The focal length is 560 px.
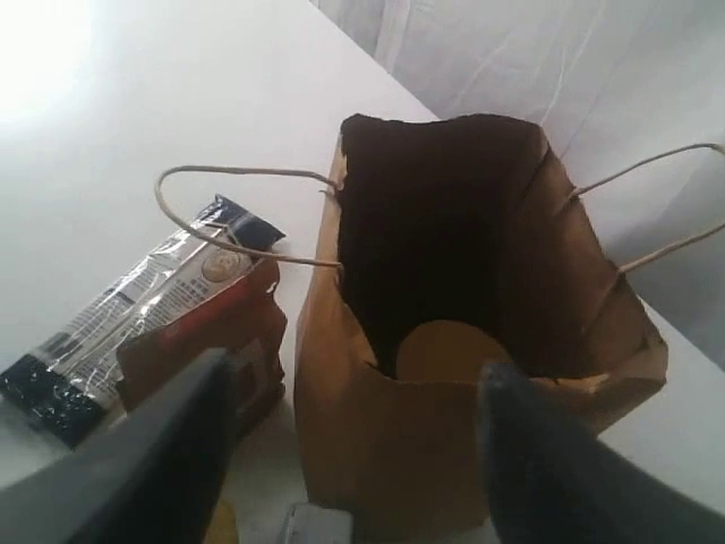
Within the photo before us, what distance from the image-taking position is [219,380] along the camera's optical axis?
10.5cm

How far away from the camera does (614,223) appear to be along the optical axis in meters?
0.757

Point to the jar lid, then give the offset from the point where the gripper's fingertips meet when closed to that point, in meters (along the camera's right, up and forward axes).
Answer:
(446, 346), offset (0.063, -0.040, 0.285)

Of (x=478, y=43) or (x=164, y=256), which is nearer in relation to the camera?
(x=164, y=256)

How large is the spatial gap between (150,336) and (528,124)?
0.977 ft

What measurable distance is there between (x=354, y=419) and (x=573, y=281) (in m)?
0.177

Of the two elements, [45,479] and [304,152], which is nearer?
[45,479]

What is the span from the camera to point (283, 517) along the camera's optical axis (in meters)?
0.456

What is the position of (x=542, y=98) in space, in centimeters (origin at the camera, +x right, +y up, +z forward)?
(26.0, 21.4, 80.6)

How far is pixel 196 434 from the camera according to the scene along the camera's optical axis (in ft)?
0.310

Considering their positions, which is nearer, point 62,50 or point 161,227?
point 161,227

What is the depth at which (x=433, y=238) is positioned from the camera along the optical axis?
0.483 metres

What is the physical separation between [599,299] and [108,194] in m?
0.540

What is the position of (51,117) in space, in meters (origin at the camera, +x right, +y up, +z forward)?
(-0.395, 0.166, 0.719)

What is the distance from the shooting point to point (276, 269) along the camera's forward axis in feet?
1.396

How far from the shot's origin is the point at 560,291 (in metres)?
0.392

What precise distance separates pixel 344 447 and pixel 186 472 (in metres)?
0.261

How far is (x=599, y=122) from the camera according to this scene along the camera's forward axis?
744mm
